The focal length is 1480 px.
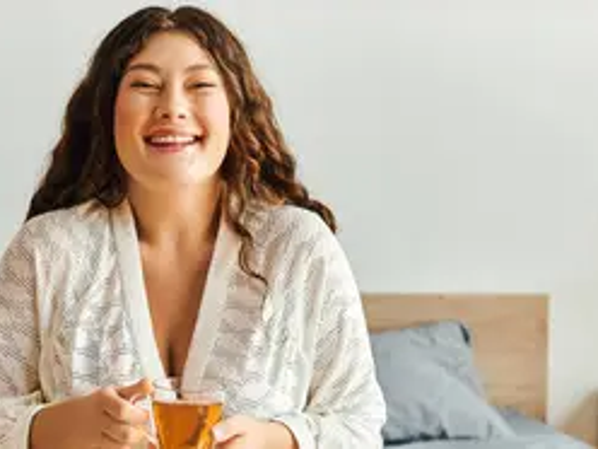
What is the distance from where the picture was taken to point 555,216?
4.06 metres

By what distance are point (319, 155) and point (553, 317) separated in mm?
784

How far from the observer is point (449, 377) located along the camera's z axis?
3618 mm

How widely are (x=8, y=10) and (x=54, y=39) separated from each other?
0.14 m

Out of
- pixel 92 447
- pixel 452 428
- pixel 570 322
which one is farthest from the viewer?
pixel 570 322

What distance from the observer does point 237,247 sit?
1507mm

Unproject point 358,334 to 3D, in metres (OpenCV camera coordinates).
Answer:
(0.06, 0.11, 1.50)

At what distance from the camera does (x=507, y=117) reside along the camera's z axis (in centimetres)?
401

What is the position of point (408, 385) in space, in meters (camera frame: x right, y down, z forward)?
(0.26, 0.38, 3.54)

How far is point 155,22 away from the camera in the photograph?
4.79 ft

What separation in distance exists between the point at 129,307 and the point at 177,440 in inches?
10.5

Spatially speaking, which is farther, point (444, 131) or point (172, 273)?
point (444, 131)

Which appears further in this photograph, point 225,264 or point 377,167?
point 377,167

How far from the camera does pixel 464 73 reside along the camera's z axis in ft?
13.1

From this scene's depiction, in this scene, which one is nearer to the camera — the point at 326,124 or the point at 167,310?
the point at 167,310

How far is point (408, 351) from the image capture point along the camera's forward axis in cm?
367

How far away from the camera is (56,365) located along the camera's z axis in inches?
56.4

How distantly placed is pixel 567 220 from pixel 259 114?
2655mm

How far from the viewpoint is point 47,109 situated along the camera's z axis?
3.87 meters

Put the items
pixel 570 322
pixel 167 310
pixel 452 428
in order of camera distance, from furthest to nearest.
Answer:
pixel 570 322 → pixel 452 428 → pixel 167 310

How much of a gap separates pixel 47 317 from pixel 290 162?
322 mm

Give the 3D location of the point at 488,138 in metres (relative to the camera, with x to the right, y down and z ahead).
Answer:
(0.51, -0.23, 4.02)

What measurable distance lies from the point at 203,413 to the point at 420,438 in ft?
7.64
